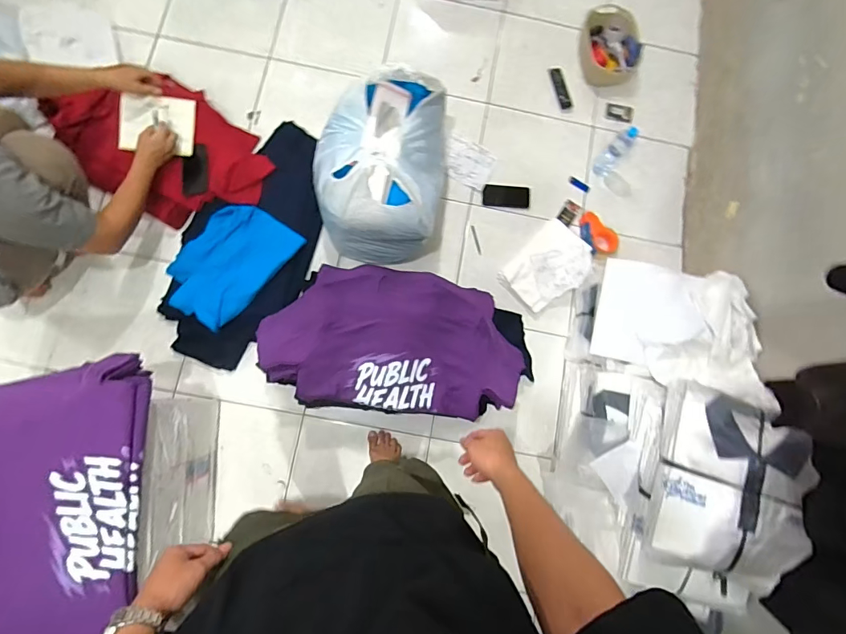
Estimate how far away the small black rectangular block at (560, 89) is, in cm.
162.8
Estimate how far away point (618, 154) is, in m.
1.462
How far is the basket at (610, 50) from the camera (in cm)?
159.4
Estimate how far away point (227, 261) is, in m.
1.337
